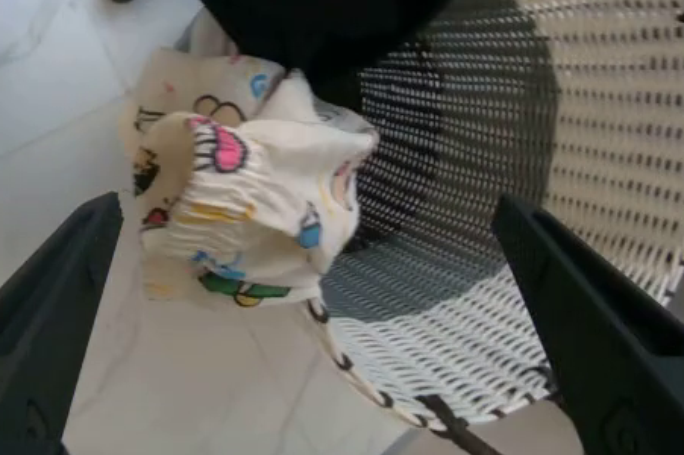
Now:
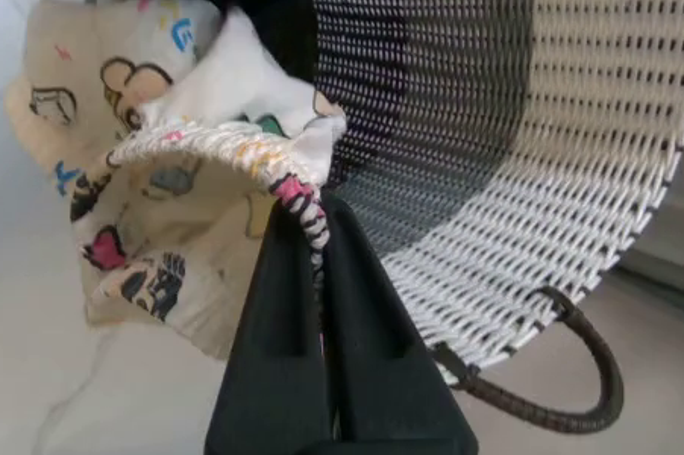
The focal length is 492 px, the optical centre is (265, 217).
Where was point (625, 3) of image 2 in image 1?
[637, 125]
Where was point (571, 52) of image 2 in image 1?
[587, 161]
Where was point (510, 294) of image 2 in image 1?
[506, 368]
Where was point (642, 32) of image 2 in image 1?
[651, 152]
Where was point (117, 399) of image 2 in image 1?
[115, 426]
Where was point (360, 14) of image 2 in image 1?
[401, 102]
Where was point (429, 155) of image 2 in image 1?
[449, 236]
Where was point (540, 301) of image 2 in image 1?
[534, 377]
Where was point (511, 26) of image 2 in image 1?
[536, 131]
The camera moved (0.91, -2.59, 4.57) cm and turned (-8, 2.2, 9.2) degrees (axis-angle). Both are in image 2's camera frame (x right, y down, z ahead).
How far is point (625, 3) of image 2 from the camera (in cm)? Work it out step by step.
In image 1: (637, 125)
Lens distortion: too large to triangulate
Depth by eye: about 42.9 cm
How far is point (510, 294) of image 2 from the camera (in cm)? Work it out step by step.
In image 1: (506, 368)
Lens distortion: small
With the camera's turn undone = (506, 368) rotated by (8, -2.2, -9.2) degrees = (492, 257)
Parallax in y = 257 - 294 = -37 px
Pixels from centre = 257 - 217 = 40 px
Depth = (focal length * move down - pixels from centre * move ahead) / parallax = (492 * (-2.59) - 40 * 4.57) / (-37) = (-1274.28 - 182.8) / (-37) = -1457.08 / (-37) = 39.4 cm
